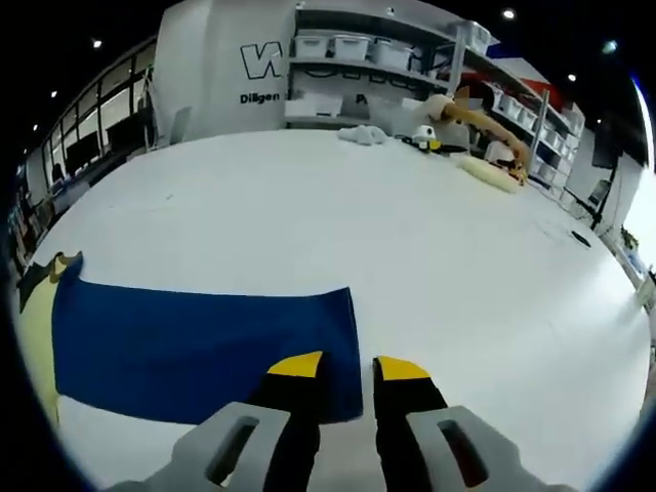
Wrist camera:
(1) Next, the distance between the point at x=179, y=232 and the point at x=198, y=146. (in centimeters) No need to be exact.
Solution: I get 58 cm.
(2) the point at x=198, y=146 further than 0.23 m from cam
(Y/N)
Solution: Y.
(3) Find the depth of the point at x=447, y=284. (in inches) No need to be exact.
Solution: Estimated at 7 in.
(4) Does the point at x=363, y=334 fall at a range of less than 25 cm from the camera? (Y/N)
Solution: Y.
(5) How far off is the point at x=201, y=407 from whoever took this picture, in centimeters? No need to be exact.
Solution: The point at x=201, y=407 sits about 9 cm away.
